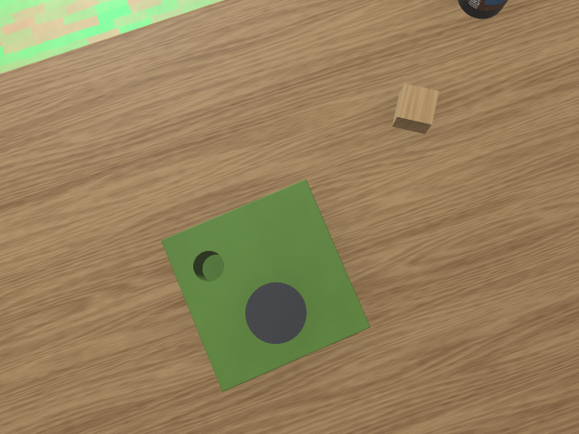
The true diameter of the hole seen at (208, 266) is 1 inch.
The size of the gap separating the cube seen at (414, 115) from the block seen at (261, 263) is 4 inches.
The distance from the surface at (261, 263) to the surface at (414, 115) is 7 inches.
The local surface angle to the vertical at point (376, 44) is 90 deg.
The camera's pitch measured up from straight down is 8 deg.
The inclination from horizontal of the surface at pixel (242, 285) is 0 deg.
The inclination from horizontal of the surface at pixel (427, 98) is 0 deg.
